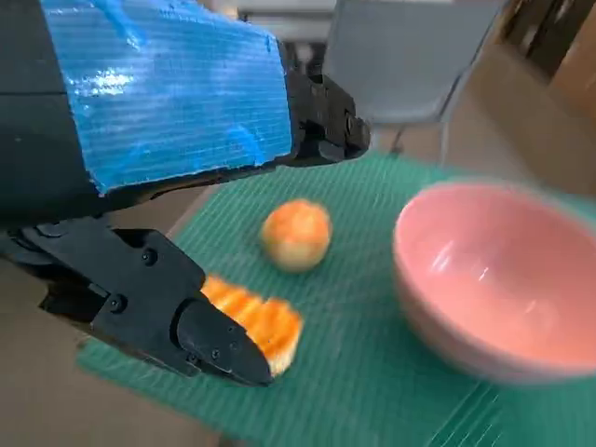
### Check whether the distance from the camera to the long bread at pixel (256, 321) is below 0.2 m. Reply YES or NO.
NO

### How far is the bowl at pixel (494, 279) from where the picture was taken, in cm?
approximately 38.6 cm

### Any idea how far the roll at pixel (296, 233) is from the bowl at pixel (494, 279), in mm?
approximately 216 mm

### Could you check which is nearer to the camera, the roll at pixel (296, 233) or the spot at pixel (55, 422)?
the roll at pixel (296, 233)

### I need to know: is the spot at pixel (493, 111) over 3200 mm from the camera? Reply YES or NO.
NO

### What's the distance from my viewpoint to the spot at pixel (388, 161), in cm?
approximately 54.5 cm

